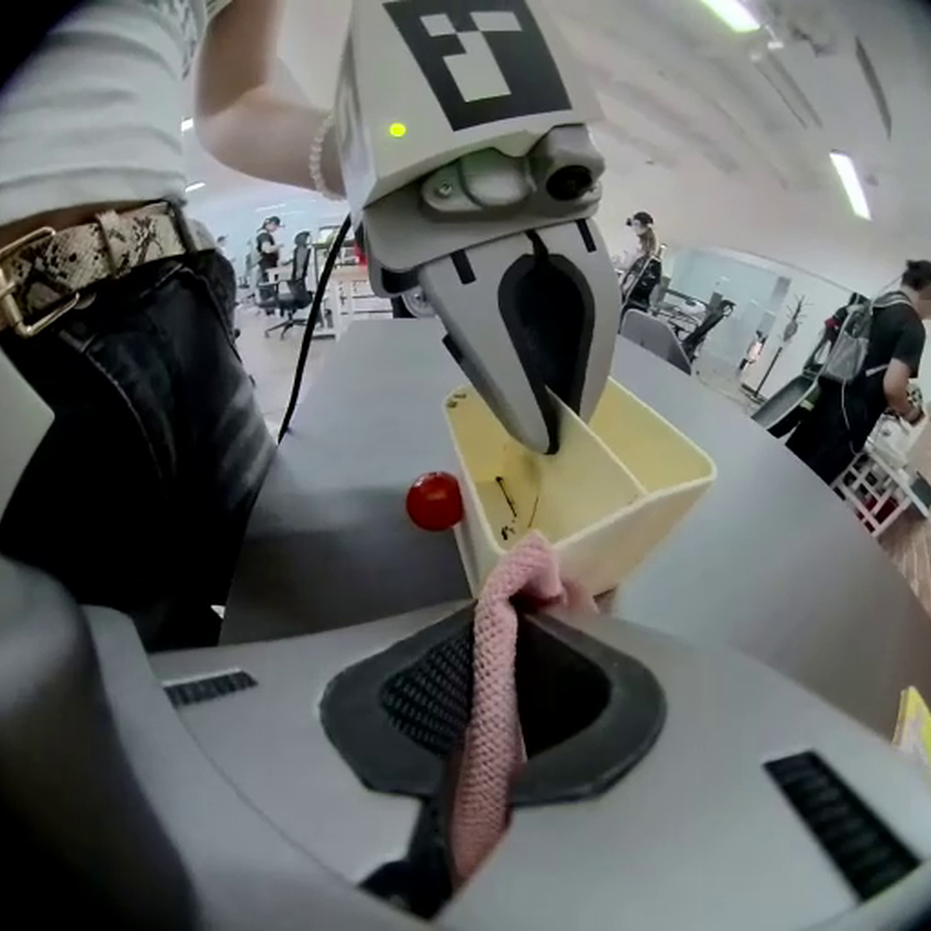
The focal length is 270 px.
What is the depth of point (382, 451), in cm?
23.9
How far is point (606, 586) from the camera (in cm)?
14.6
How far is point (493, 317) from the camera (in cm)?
9.8
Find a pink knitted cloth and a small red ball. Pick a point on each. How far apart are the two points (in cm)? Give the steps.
Pink knitted cloth: at (528, 570), depth ≈ 9.4 cm
Small red ball: at (435, 495), depth ≈ 15.2 cm
Offset in the image plane ≈ 5.2 cm
Depth offset = 15.2 - 9.4 = 5.8 cm
Straight-line distance = √(offset in the image plane² + depth offset²) = √(5.2² + 5.8²) = 7.8 cm
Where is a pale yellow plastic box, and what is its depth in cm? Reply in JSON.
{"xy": [626, 477], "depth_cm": 9.4}
